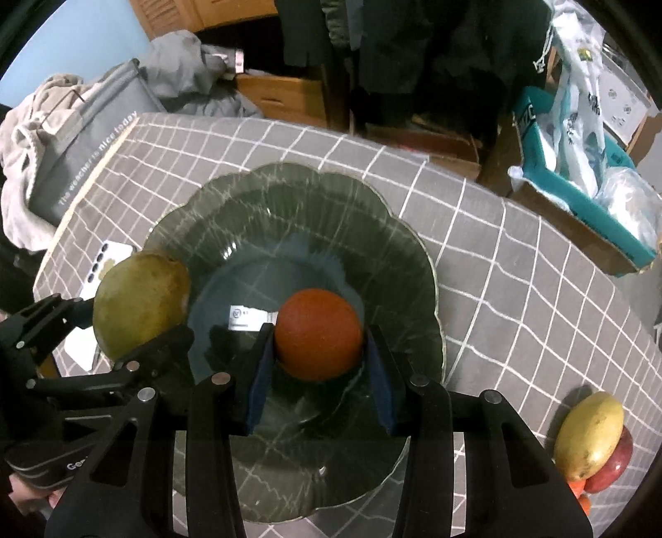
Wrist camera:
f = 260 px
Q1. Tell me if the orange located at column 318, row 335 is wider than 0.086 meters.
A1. no

